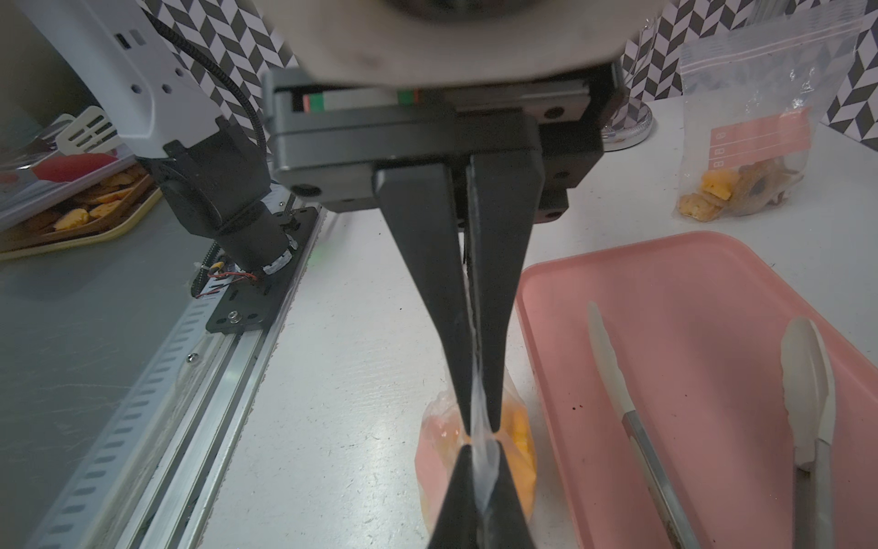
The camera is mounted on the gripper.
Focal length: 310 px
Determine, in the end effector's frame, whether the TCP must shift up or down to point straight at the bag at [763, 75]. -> up
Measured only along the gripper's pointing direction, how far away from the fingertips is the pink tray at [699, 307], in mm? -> 172 mm
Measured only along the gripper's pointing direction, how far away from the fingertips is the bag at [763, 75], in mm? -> 280 mm
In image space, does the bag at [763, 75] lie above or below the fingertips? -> above
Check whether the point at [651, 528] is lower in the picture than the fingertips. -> yep
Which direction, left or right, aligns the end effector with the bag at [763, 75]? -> right
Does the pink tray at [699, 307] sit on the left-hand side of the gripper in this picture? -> nope
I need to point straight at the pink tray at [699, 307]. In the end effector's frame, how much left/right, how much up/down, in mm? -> right: 208 mm, down: 49 mm
